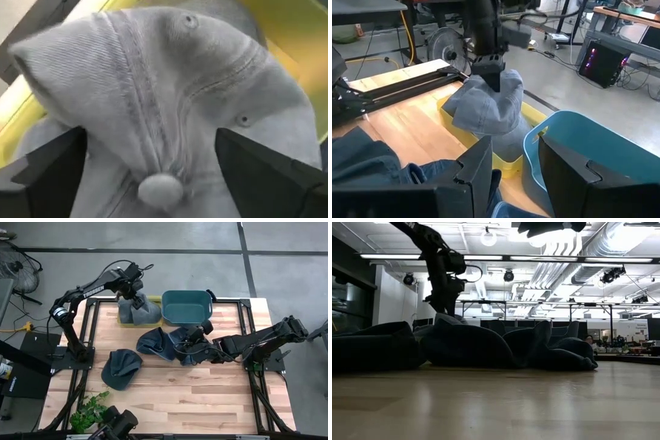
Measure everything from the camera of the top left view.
1. The gripper needs to line up with the yellow tray located at (296, 30); what side-to-side move does that take?
[1] 5.2 inches right
[2] 5.2 inches left
1
2. Lateral shift needed to align the end effector with the grey hat located at (177, 111)? [inches]
0.4 inches right.
3. In the gripper's frame of reference, is the grey hat located at (177, 111) up or down from the jaws' axis, and how much? [inches]
0.5 inches up.
4. What's the camera depth reading for the grey hat located at (177, 111)?
[1] 9.4 inches
[2] 4.4 inches
2
5. How far does the hand need to go straight ahead to be even with the yellow tray located at (296, 30)?
[1] 1.7 inches
[2] 4.8 inches
[3] 3.4 inches
[4] 2.4 inches
2
